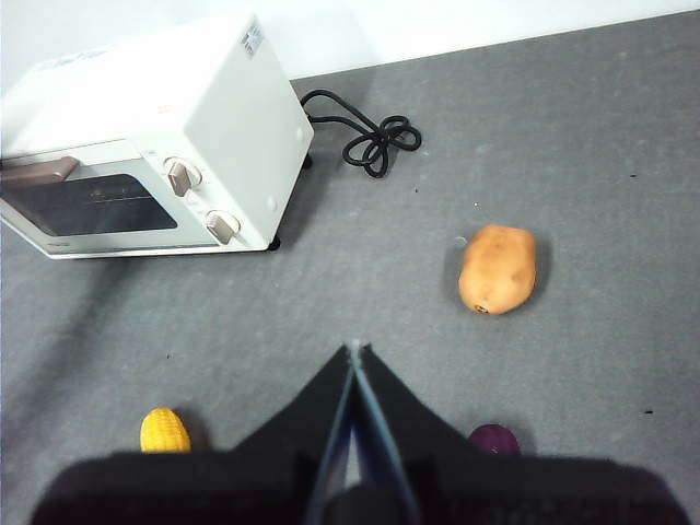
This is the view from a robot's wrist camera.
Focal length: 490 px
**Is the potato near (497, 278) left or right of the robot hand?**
right

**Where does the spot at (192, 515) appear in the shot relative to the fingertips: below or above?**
below

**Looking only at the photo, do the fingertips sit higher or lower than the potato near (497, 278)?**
lower

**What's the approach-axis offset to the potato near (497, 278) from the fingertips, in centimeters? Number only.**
27.0

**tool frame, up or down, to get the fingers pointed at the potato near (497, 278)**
down

